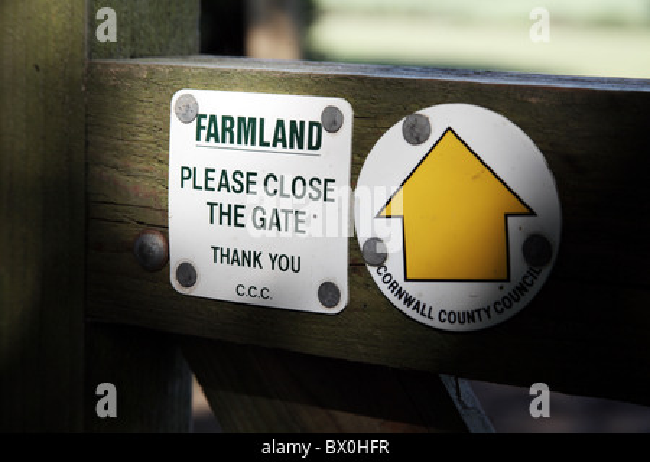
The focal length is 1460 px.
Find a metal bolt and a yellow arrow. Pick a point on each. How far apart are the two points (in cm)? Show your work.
Metal bolt: at (150, 250), depth ~ 53.5 cm
Yellow arrow: at (454, 215), depth ~ 48.5 cm
Offset in the image plane ~ 10.8 cm
Depth offset = 53.5 - 48.5 = 5.0 cm
Total distance = sqrt(offset in the image plane**2 + depth offset**2) = sqrt(10.8**2 + 5.0**2) = 11.9 cm
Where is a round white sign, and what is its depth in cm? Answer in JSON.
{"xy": [457, 217], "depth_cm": 48.5}
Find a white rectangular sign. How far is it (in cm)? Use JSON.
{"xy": [259, 199], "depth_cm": 51.4}
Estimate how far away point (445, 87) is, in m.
0.48
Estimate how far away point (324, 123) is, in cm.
50.2
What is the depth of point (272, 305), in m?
0.52
